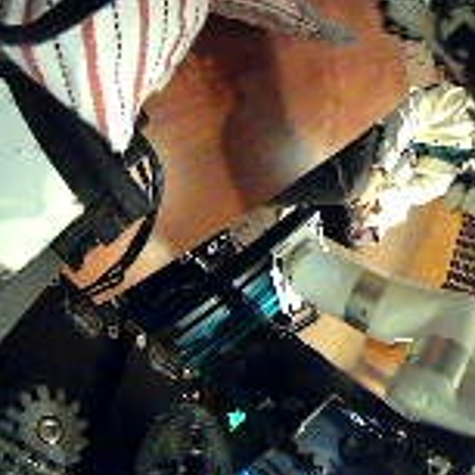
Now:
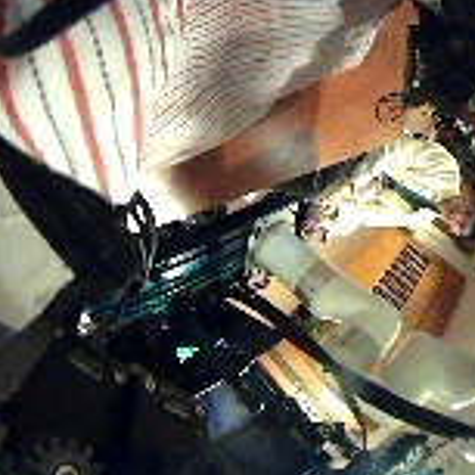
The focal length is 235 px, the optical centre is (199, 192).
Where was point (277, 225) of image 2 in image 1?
[303, 244]
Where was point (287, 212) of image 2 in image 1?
[307, 228]
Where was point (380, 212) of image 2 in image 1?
[425, 185]
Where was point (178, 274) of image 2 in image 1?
[196, 336]
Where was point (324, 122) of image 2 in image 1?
[298, 106]
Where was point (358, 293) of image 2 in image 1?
[424, 296]
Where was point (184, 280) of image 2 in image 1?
[208, 340]
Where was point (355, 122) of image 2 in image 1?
[343, 94]
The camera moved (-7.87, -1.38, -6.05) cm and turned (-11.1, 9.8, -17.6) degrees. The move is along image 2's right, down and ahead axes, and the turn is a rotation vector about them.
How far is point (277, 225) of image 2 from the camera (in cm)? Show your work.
In image 1: (303, 244)
Lens distortion: too large to triangulate
Estimated depth ≈ 47.6 cm
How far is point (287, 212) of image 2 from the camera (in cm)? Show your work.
In image 1: (307, 228)
Lens distortion: too large to triangulate
Estimated depth ≈ 48.1 cm
